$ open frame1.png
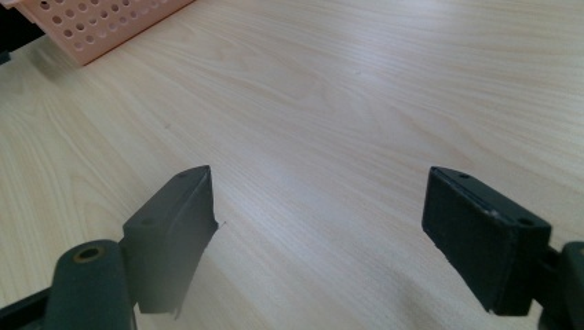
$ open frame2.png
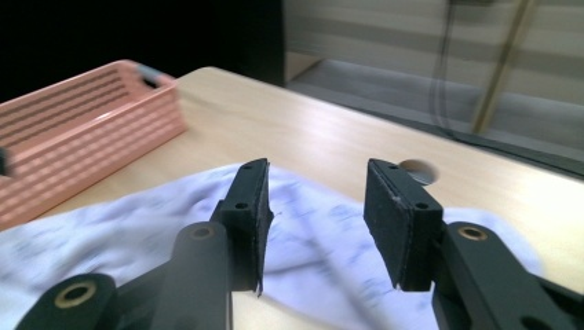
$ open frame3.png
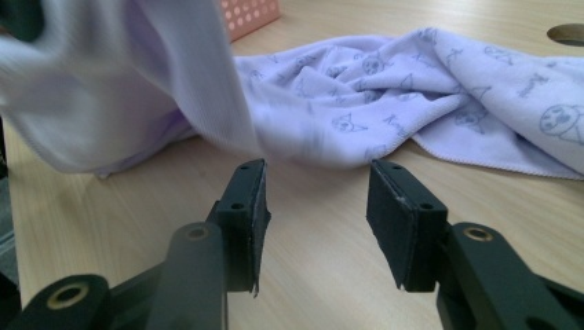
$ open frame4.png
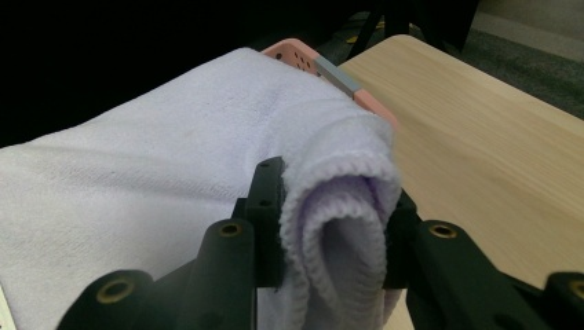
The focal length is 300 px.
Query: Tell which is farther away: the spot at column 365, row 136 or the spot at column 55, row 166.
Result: the spot at column 55, row 166
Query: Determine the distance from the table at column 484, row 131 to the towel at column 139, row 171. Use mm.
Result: 332 mm
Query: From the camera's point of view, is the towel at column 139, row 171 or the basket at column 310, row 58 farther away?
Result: the basket
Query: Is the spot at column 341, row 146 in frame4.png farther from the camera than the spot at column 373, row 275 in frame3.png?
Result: no
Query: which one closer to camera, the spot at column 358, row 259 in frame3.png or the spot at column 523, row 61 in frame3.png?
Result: the spot at column 358, row 259 in frame3.png
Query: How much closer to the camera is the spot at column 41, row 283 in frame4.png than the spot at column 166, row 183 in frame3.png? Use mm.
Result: 150 mm
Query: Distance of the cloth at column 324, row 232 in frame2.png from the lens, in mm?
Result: 280 mm
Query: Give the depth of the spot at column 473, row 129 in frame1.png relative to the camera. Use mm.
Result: 181 mm
